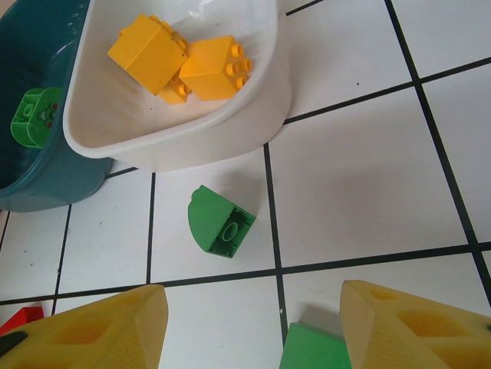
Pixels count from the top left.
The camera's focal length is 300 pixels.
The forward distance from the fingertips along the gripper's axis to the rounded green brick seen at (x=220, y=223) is 7.7 cm.
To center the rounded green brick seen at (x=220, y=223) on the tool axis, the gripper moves 1.6 cm to the left and 2.3 cm down.
